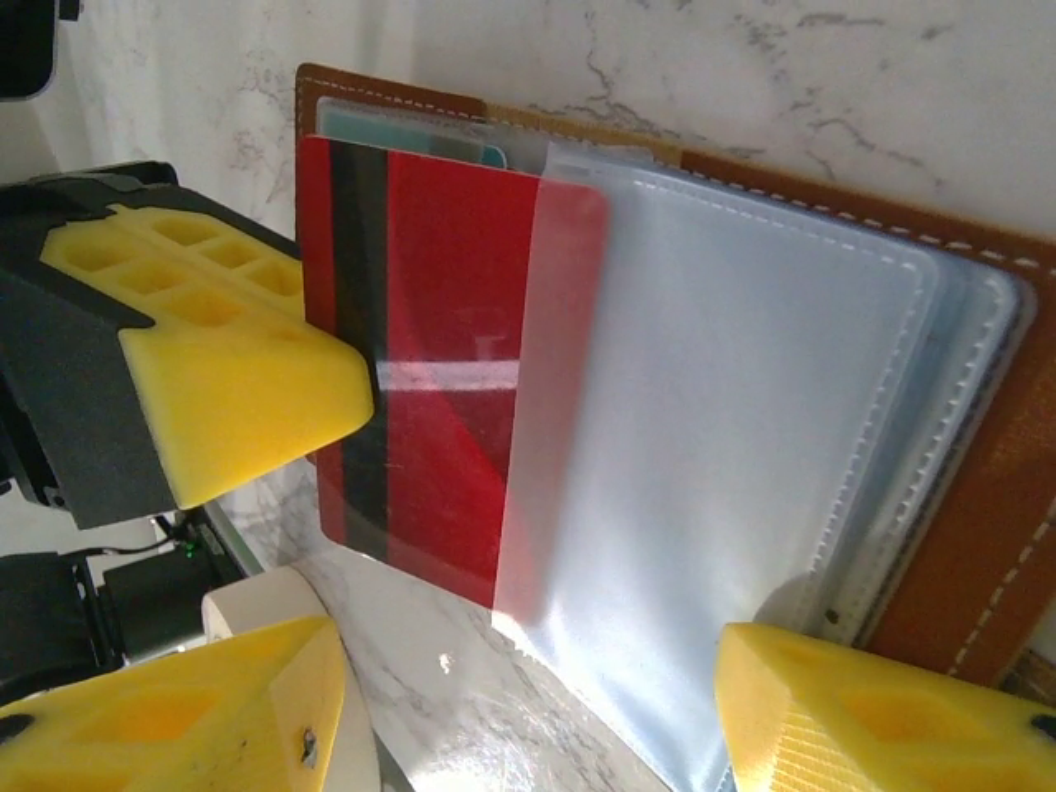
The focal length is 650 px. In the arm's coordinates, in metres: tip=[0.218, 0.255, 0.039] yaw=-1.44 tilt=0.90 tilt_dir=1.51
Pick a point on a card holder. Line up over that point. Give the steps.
Card holder: at (974, 545)
Spot straight below the gripper: (637, 598)
Offset right in the image ~ 0.043 m
Offset up in the image ~ 0.026 m
Image right, in the arm's axes = (cos(yaw), sin(yaw)) = (cos(-1.44), sin(-1.44)) = (0.130, -0.991)
Image up, in the arm's axes = (-sin(yaw), cos(yaw)) = (0.991, 0.130)
Move = offset right * image right + offset up * image up = 0.043 * (0.130, -0.991) + 0.026 * (0.991, 0.130) = (0.031, -0.039) m
New position = tip + move = (0.218, 0.255) + (0.031, -0.039) = (0.249, 0.216) m
Distance to move = sqrt(0.031**2 + (-0.039)**2) = 0.050 m
Lined up to begin with (within 0.02 m)? 0.050 >= 0.02, so no
